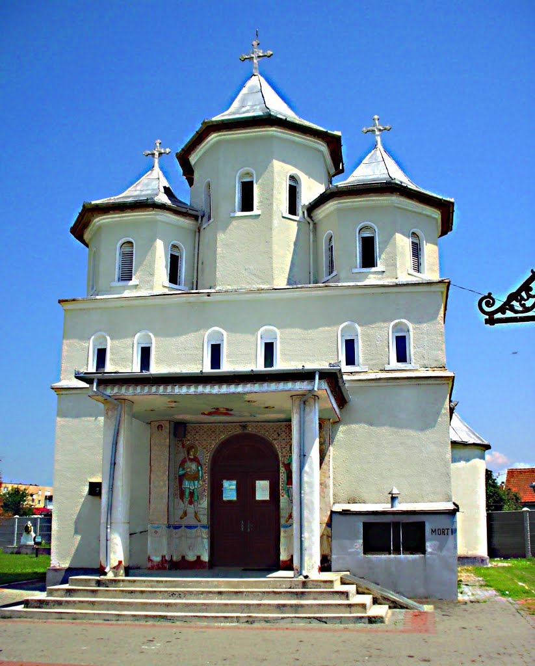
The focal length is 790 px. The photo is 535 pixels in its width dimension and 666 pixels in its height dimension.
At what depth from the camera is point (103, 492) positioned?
16719 millimetres

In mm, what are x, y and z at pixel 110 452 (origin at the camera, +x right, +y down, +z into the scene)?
(-3350, 2554, 16844)

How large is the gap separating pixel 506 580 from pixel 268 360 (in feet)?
28.7

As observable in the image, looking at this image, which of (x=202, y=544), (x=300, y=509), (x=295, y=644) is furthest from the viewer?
(x=202, y=544)

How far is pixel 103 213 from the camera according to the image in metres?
21.3

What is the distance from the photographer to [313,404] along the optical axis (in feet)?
53.6

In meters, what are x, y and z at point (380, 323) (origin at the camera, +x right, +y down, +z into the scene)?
(2.73, -0.23, 19.09)

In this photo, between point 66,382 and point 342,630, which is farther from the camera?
point 66,382

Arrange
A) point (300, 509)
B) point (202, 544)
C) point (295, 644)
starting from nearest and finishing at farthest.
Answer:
1. point (295, 644)
2. point (300, 509)
3. point (202, 544)

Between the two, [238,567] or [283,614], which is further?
[238,567]

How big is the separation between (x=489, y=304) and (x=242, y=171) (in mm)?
14354

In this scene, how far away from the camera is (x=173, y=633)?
13.4 meters

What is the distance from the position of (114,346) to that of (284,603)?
8341 millimetres

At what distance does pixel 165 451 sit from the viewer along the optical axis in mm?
19172

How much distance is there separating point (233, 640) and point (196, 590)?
2.56 meters

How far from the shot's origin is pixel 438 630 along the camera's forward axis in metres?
13.6

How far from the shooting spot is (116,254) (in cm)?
2119

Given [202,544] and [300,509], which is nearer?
[300,509]

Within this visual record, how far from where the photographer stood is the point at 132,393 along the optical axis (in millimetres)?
16562

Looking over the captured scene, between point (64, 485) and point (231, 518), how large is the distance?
4.23 m

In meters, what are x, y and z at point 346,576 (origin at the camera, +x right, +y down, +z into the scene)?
(1.64, 5.06, 16.45)

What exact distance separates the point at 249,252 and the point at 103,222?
13.7ft

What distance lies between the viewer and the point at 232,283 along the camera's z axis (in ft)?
67.1
